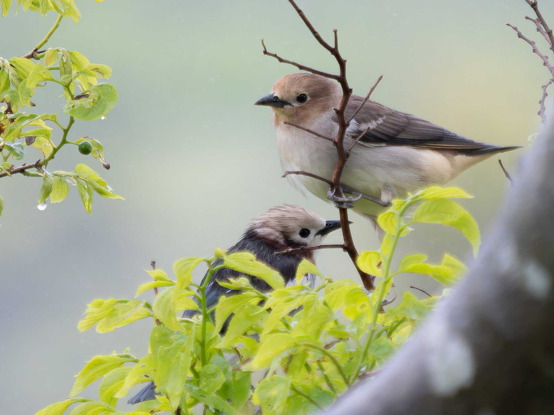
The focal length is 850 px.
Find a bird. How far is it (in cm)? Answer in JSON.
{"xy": [374, 154], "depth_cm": 52.9}
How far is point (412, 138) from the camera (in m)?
0.55
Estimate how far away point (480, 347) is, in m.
0.23
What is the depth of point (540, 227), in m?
0.23
